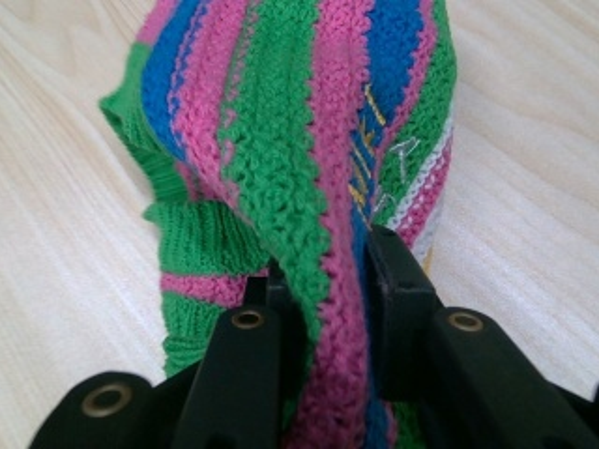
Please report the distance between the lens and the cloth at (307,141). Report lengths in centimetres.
Roughly 8.6 centimeters.
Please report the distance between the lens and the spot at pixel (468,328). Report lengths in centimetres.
Roughly 6.7 centimeters.
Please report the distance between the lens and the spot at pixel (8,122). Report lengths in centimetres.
Roughly 17.8 centimeters.
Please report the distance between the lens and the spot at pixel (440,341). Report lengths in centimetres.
Roughly 6.6 centimeters.
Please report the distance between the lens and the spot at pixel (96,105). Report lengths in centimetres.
Roughly 17.5 centimeters.
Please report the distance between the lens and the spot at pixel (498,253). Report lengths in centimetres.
Roughly 14.2 centimeters.
